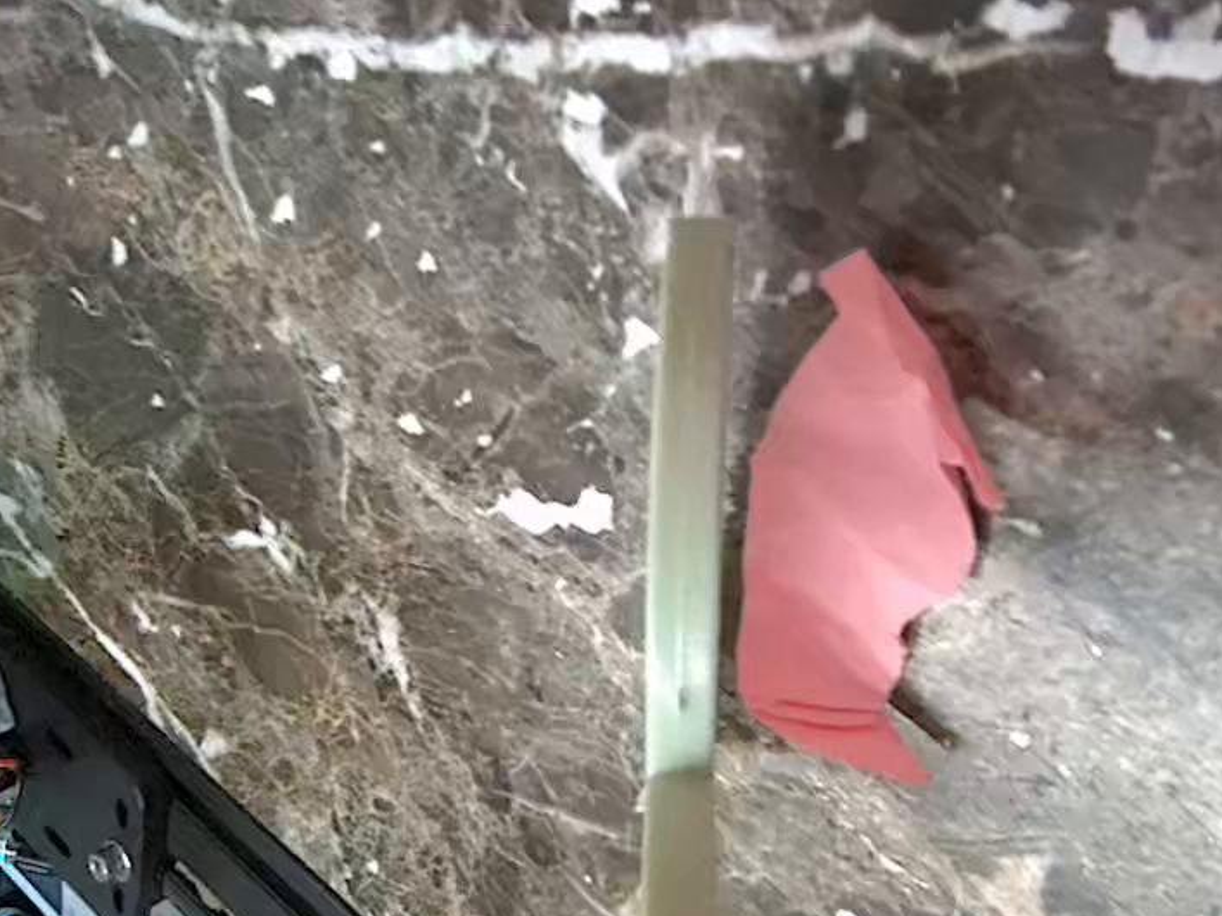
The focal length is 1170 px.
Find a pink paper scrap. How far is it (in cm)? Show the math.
Location: (858, 533)
Edges: (807, 750), (916, 318)
Apparent size = √((916 - 807)² + (750 - 318)²) = 446 px
Real size ≈ 7.3 cm
Distance = focal length · real size / apparent size = 1170 · 7.3 / 446 = 19.2 cm
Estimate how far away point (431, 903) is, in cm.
30.2
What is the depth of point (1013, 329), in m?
0.177
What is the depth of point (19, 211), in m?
0.327
